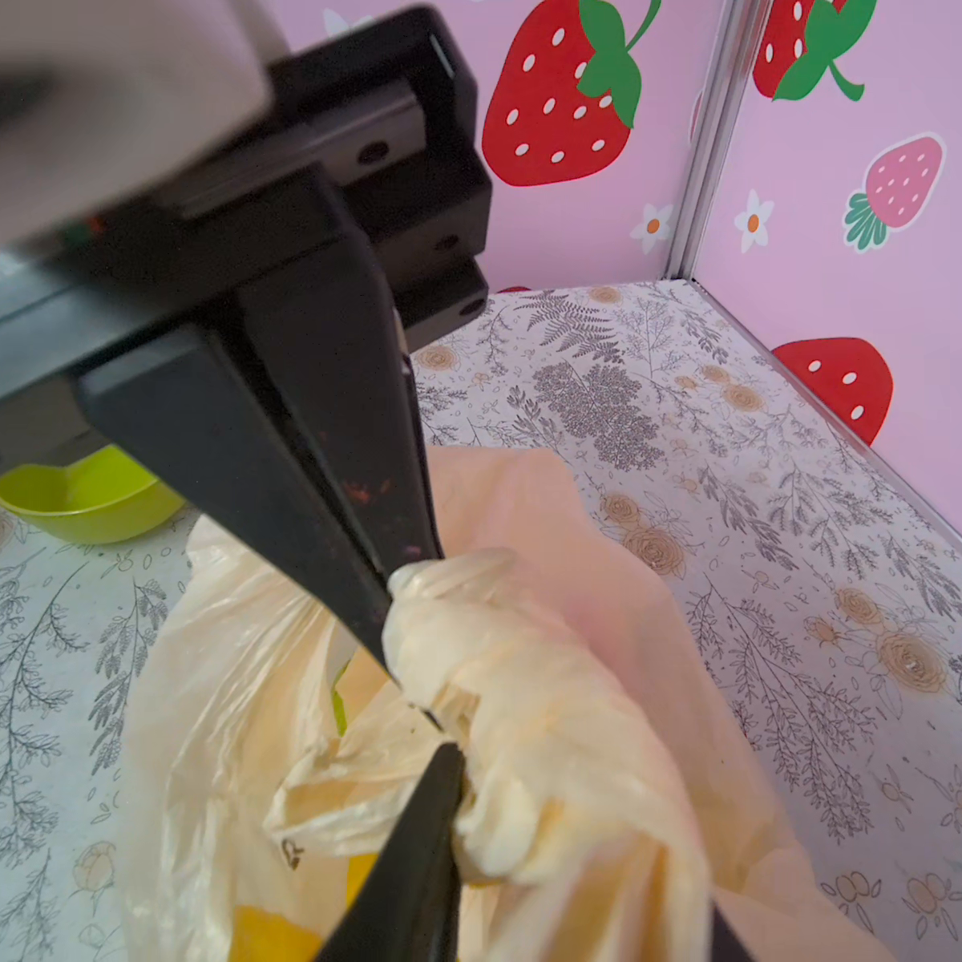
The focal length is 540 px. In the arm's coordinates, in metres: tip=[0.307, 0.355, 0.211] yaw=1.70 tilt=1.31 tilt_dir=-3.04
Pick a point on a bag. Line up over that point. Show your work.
Bag: pixel (622, 819)
Going straight down, the gripper lands at: (524, 775)
Gap right in the picture ≈ 0.009 m
Gap up in the picture ≈ -0.014 m
Picture right, in the arm's axes = (cos(yaw), sin(yaw)) = (cos(1.70), sin(1.70)) = (-0.129, 0.992)
Picture up, in the arm's axes = (-sin(yaw), cos(yaw)) = (-0.992, -0.129)
Move = gap right · picture right + gap up · picture up = 0.009 · (-0.129, 0.992) + (-0.014) · (-0.992, -0.129) = (0.013, 0.011) m
New position = tip + move = (0.307, 0.355) + (0.013, 0.011) = (0.320, 0.366) m
Distance to move = √(0.013² + 0.011²) = 0.017 m
Lined up already (within 0.02 m)? 0.017 < 0.02, so yes
